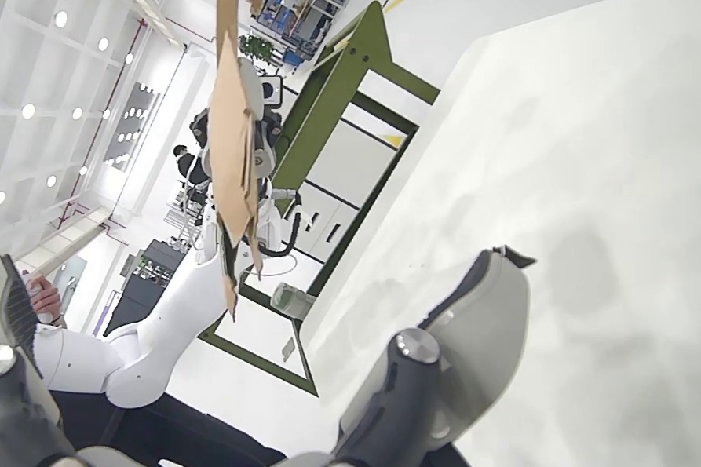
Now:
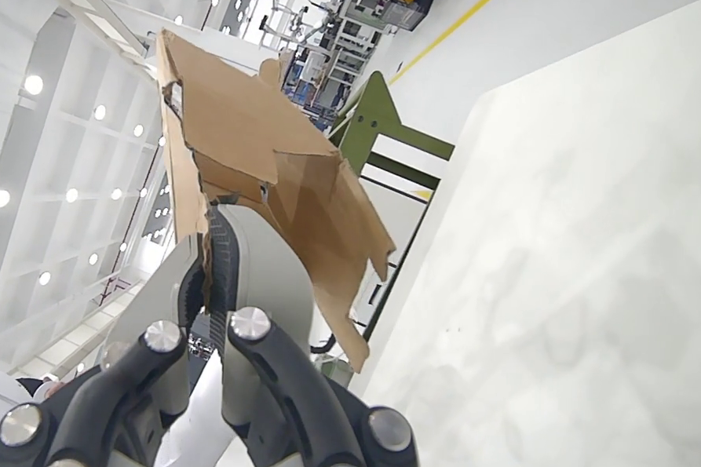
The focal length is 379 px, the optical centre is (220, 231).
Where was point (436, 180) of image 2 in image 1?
[414, 126]
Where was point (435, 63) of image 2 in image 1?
[421, 4]
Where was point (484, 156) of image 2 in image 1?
[469, 103]
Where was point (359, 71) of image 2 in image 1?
[343, 3]
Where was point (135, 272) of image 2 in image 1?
[95, 197]
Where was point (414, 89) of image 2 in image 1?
[397, 28]
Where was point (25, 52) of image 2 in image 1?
out of view
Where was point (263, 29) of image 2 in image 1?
out of view
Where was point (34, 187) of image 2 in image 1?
out of view
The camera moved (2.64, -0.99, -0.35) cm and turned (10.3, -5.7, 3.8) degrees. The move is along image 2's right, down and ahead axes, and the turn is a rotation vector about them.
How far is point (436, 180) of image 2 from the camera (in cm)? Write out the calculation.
In image 1: (414, 126)
Lens distortion: too large to triangulate
Depth ~ 98.4 cm
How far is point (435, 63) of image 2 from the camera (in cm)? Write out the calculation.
In image 1: (421, 4)
Lens distortion: too large to triangulate
Depth ~ 315.9 cm
